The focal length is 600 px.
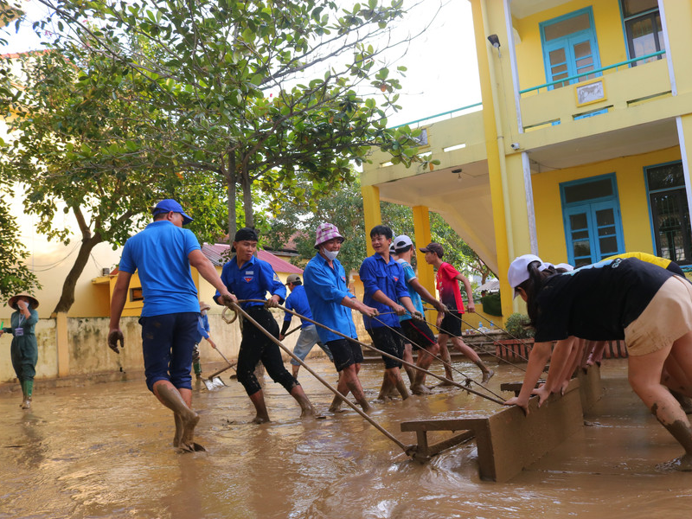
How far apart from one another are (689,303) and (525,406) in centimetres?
94

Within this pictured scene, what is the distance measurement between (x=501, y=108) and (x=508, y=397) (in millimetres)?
7851

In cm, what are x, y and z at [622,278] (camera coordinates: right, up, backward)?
(139, -10, -300)

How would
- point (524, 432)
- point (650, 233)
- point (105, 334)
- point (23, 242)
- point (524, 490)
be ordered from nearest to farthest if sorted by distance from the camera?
point (524, 490) < point (524, 432) < point (650, 233) < point (105, 334) < point (23, 242)

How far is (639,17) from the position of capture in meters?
12.2

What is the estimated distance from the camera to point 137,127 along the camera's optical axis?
30.0 ft

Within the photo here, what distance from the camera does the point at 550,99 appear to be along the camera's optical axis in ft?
38.8

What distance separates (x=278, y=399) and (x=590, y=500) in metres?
5.42

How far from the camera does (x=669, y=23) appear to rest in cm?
1053

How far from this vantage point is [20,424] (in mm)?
6352

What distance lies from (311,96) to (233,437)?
212 inches

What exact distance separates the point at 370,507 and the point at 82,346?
1286 cm

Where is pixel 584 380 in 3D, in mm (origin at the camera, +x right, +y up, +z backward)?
(1908, -966, -4767)

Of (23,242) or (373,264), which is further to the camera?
(23,242)

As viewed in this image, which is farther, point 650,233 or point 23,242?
point 23,242

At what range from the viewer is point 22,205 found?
1827 cm

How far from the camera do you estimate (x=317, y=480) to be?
308 centimetres

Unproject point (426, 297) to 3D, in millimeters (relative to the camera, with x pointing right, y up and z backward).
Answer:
(925, -440, -6834)

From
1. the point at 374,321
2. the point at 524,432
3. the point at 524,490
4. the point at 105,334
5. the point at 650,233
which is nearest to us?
the point at 524,490

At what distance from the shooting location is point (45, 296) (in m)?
19.4

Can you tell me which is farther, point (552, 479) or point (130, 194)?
point (130, 194)

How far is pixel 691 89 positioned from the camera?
33.9 ft

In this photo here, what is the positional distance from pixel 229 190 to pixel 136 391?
3.88 meters
